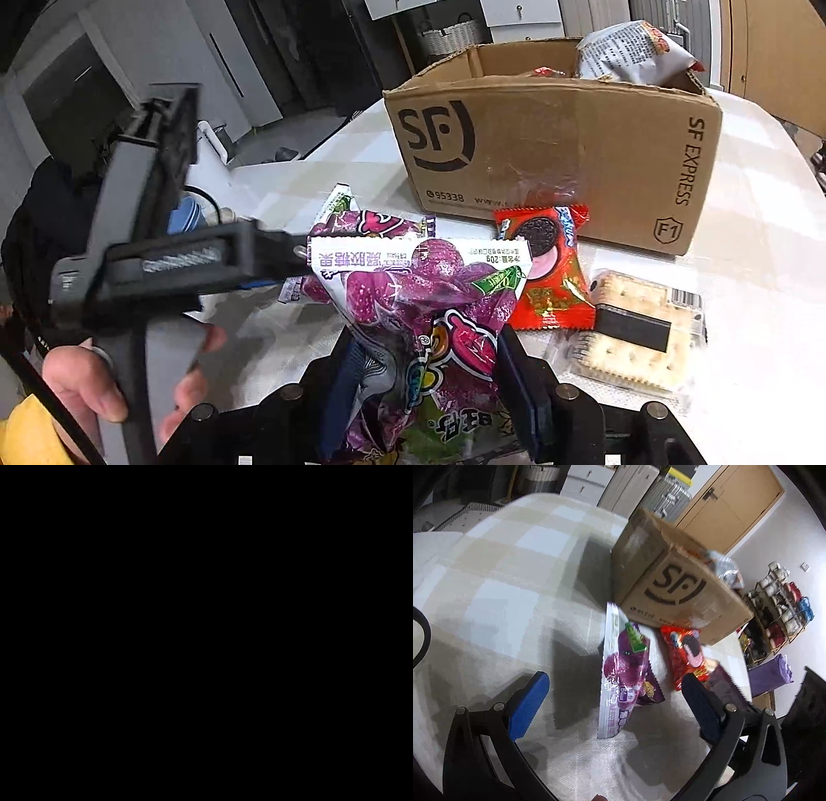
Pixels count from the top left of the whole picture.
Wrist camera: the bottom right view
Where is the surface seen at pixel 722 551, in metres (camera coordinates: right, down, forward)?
(1.658, -1.215, 1.852)

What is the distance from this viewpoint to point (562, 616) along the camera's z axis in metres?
0.160

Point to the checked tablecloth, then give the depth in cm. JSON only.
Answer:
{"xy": [503, 581], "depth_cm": 14.4}

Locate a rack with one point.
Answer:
(782, 604)

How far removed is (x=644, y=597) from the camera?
0.165 metres

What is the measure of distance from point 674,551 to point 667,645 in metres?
0.128

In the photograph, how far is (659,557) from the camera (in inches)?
4.99

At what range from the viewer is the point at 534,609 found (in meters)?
0.149

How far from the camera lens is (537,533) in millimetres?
217

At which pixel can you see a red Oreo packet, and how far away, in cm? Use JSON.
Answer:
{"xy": [686, 656], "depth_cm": 19.2}

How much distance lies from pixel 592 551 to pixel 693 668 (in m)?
0.244

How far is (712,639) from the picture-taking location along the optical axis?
25.1 cm

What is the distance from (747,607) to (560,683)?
27.3 centimetres

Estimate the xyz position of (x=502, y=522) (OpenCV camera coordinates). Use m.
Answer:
(-0.221, -0.205, 0.191)

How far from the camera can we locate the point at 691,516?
5.074 ft

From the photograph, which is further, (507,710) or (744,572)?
(744,572)

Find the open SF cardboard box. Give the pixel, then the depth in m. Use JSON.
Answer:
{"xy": [671, 581], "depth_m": 0.146}

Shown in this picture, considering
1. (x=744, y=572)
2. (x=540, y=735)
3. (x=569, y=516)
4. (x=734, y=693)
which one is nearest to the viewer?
(x=540, y=735)

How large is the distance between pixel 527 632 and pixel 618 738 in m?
0.131

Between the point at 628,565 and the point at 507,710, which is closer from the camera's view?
the point at 507,710

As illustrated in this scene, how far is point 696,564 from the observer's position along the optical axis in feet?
0.417
